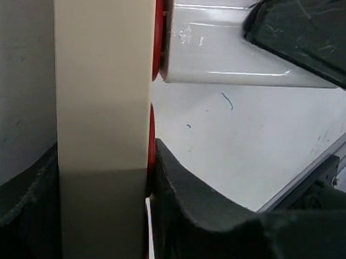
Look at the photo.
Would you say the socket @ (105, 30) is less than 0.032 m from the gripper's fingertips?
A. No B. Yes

A.

